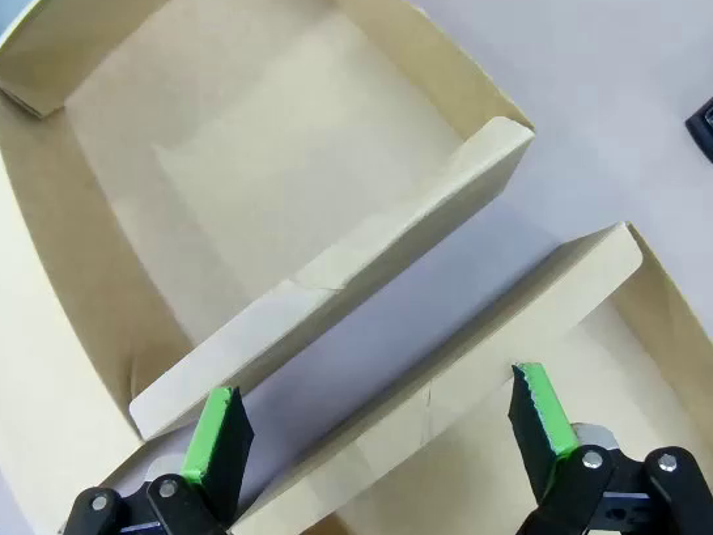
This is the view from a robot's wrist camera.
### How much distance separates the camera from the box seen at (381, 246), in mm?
Depth: 154 millimeters.

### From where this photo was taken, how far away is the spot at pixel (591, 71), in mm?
227 millimeters or so.

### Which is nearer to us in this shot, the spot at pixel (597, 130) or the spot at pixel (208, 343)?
The spot at pixel (208, 343) is closest.

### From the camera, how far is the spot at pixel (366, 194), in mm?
Roughly 243 millimeters.

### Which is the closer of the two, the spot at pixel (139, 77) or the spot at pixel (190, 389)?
The spot at pixel (190, 389) is nearer the lens.

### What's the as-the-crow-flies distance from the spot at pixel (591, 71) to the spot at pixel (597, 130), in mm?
My estimate is 36 millimeters.

